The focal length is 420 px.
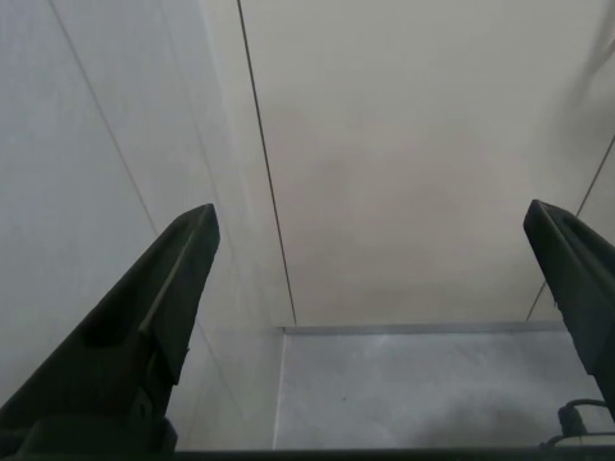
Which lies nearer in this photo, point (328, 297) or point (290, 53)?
point (290, 53)

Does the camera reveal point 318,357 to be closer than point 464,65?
No

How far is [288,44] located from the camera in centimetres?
41.1

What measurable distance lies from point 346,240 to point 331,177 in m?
0.113

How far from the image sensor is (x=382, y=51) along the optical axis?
40.9cm

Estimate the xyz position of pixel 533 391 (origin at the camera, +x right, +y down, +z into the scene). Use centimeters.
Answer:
(40.2, 28.6, 70.0)

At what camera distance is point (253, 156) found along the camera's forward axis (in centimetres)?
50.5

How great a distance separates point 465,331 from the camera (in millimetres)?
781

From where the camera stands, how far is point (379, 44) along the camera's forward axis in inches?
15.89

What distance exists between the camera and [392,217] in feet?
1.832

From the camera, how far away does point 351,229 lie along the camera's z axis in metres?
0.579

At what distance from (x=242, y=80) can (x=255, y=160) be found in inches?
3.87

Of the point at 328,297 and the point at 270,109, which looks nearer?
the point at 270,109

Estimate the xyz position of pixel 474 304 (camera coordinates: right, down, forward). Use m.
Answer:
(0.284, 0.125, 0.683)

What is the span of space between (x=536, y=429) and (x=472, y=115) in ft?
1.778

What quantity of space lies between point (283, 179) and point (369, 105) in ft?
0.461

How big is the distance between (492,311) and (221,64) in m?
0.573

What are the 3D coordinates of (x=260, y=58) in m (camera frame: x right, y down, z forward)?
(-0.046, -0.173, 0.425)

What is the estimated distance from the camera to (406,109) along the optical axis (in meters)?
0.449

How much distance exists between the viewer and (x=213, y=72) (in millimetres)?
427

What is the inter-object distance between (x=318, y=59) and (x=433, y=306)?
457 mm
